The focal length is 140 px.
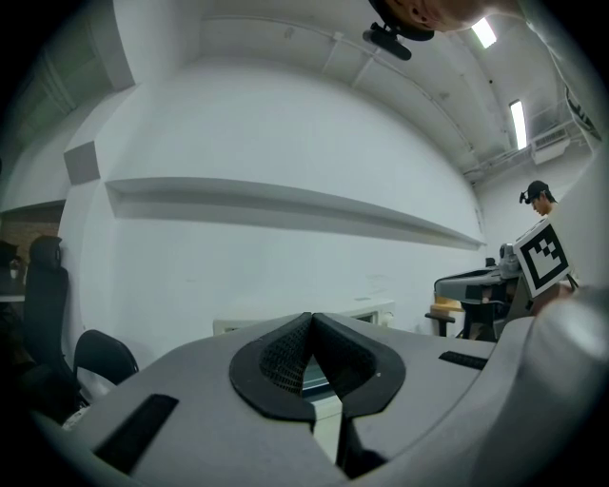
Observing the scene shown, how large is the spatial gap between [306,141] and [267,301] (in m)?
0.89

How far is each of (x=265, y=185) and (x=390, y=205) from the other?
0.77 meters

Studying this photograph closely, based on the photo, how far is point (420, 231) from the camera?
117.9 centimetres

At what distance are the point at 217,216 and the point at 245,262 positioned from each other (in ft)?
0.91

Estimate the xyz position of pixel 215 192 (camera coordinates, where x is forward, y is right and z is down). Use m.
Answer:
(0.646, -0.473, -0.255)

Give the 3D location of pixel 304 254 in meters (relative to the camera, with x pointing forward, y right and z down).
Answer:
(0.762, -0.013, 0.067)

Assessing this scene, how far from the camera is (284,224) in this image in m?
0.76

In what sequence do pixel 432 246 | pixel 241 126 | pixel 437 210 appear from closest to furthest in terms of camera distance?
pixel 241 126
pixel 437 210
pixel 432 246

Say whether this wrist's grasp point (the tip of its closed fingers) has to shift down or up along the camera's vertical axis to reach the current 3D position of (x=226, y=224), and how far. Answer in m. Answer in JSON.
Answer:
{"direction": "up", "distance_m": 0.138}

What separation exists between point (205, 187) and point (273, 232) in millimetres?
414

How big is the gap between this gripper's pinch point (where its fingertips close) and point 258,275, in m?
0.61

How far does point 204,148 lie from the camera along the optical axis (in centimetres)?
53.0

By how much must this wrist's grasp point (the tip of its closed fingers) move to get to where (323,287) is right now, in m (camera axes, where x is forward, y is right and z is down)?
(0.646, 0.077, 0.196)

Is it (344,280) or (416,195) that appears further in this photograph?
(416,195)

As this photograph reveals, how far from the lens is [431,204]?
3.573ft

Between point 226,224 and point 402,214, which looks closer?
point 226,224

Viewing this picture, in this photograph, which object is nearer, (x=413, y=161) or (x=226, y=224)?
(x=226, y=224)

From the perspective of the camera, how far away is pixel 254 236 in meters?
0.69

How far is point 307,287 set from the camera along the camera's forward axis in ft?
2.39

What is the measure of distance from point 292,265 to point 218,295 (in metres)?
0.39

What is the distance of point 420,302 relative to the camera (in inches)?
39.60

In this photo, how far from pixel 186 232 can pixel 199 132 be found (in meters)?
0.53

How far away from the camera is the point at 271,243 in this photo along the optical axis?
71.5 cm

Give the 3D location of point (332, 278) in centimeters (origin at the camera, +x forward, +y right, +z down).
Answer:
(78.5, 14.1, 20.4)

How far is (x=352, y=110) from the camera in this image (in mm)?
971

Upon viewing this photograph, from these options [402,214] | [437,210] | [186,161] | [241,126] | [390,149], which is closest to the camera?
[186,161]

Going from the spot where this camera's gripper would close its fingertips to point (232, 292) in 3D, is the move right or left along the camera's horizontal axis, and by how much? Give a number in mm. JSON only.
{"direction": "left", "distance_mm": 357}
